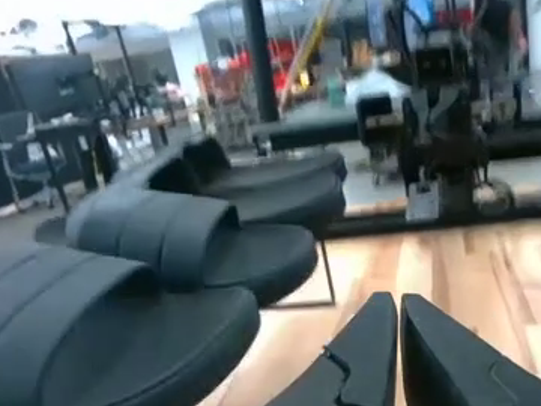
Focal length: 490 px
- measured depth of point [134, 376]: 20.2 cm
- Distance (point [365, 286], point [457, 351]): 57.7 cm
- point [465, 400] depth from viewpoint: 5.7 cm
